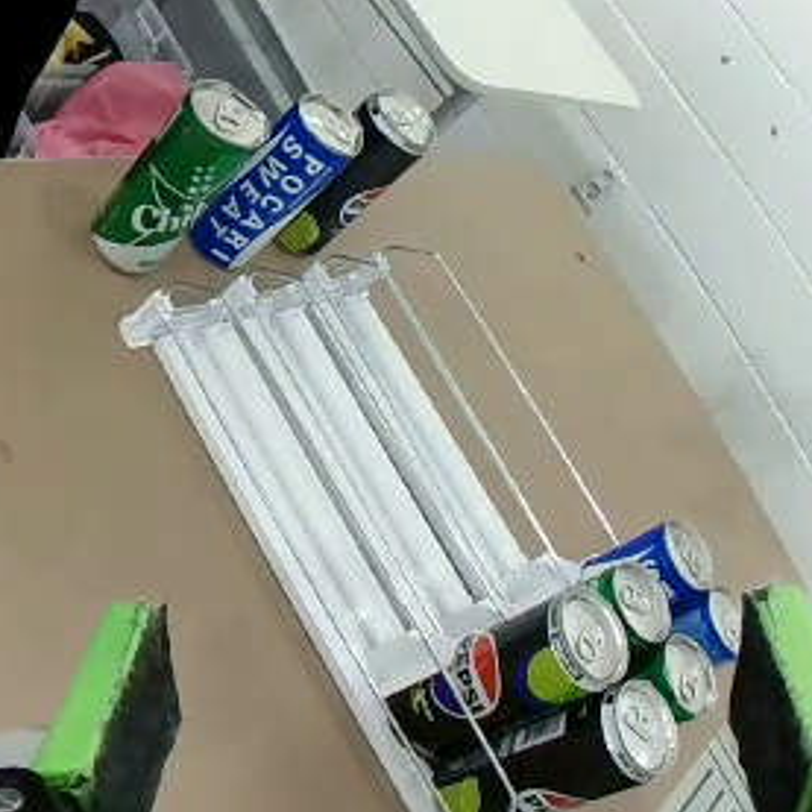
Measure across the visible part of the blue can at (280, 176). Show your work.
Actual size ≈ 13.8 cm
Opposite edges: (204, 257), (343, 110)
Apparent size = √((343 − 204)² + (257 − 110)²) = 202 px
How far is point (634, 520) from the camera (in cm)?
87.8
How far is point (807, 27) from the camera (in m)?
1.812
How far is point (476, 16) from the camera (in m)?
1.353
